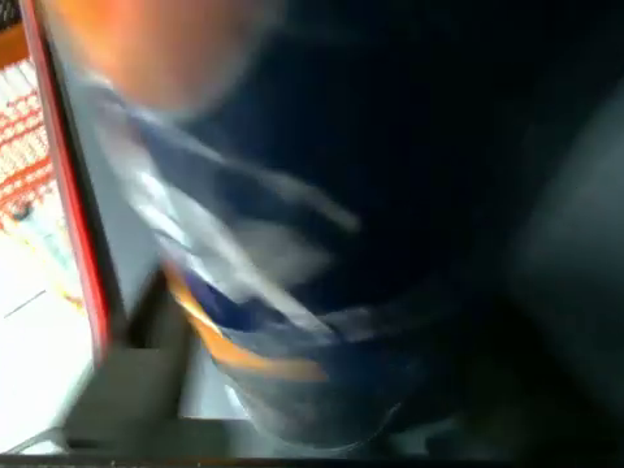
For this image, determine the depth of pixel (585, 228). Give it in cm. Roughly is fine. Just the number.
19
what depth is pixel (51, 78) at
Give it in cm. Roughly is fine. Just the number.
28
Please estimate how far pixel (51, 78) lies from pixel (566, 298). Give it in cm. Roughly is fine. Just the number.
32
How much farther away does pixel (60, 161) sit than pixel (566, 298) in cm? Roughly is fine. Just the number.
5
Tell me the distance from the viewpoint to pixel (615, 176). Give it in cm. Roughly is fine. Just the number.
20
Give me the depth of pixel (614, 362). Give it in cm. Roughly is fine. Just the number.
17
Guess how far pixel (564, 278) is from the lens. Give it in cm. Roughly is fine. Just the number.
19
